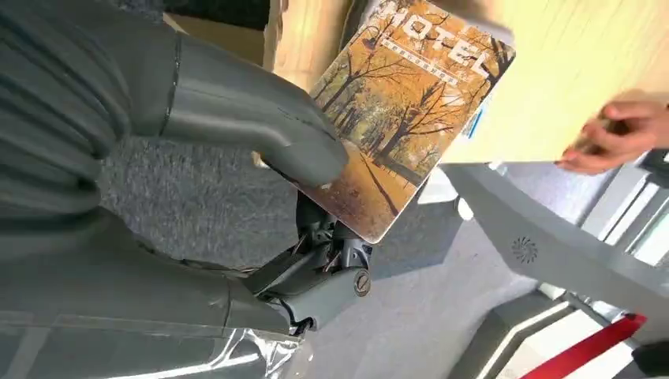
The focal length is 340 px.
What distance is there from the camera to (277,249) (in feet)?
4.578

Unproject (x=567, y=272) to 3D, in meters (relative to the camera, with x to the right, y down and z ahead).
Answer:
(0.618, 0.216, 0.901)

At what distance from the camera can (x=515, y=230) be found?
102.4cm

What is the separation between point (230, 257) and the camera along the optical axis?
1.296m

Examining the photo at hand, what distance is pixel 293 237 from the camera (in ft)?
4.601

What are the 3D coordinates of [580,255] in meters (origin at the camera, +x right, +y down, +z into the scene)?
(0.628, 0.163, 0.867)

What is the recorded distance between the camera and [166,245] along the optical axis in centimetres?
110.9

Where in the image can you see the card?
(409, 103)

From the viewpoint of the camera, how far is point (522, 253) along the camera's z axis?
3.313ft

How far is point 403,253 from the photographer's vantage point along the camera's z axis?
1709 mm

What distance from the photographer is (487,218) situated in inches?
43.49
